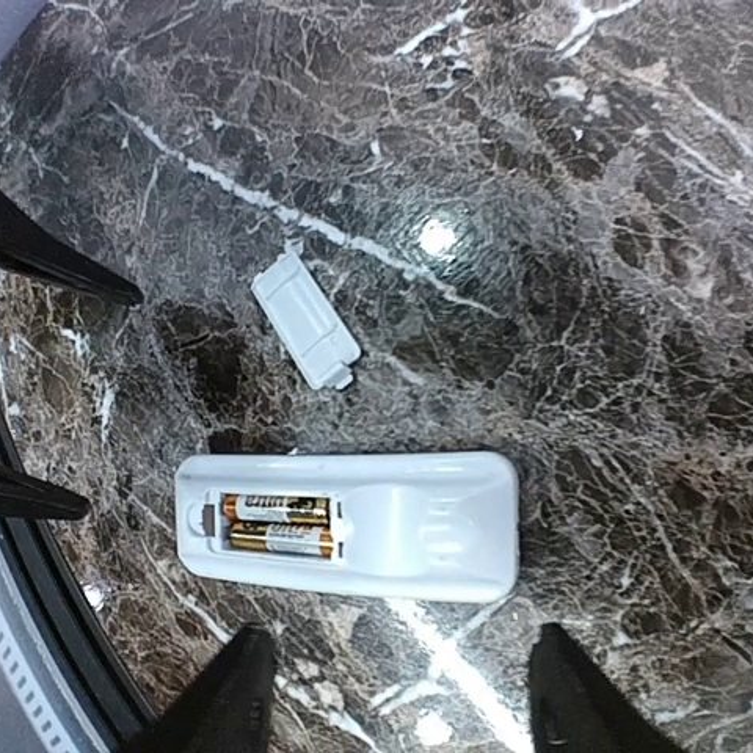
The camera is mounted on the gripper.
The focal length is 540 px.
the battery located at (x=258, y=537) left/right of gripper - Left
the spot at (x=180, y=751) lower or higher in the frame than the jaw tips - Lower
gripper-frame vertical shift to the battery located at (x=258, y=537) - 4.3 cm down
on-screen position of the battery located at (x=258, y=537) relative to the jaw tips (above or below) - Above
